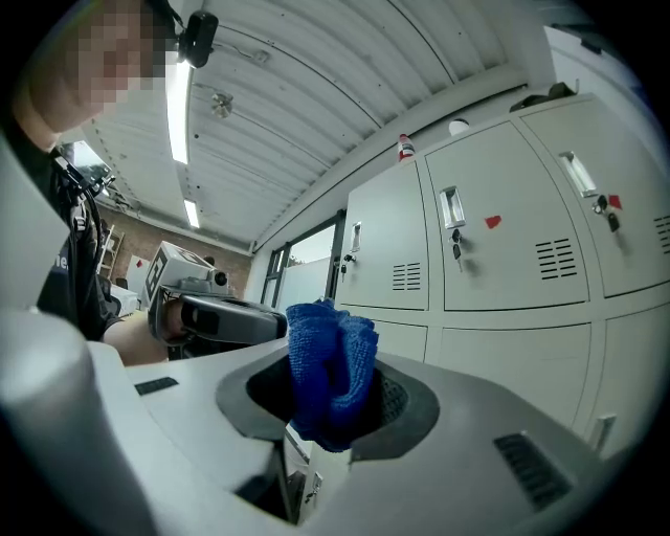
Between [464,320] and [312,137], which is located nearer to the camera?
[464,320]

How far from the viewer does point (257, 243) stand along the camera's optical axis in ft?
13.739

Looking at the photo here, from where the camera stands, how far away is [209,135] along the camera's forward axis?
1.219 m

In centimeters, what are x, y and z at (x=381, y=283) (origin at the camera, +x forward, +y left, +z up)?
(38.7, -12.8, -5.2)

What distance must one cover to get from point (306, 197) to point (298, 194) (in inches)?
10.67

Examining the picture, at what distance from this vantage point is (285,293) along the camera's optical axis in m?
2.862

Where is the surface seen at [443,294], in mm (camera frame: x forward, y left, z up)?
(264, -216, -61)

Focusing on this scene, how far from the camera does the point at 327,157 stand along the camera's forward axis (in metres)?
1.553

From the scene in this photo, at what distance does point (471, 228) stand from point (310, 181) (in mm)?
2051

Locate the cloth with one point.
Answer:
[329, 372]

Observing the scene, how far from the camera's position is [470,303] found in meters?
0.220

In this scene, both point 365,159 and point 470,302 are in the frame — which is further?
point 365,159

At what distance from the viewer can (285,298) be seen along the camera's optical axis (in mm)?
2803

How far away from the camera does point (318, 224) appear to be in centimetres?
247.0

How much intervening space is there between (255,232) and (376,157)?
336.9 centimetres

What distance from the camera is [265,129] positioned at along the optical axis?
123.5 centimetres

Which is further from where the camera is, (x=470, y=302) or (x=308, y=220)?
(x=308, y=220)

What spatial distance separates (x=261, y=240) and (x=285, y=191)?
2.042 meters
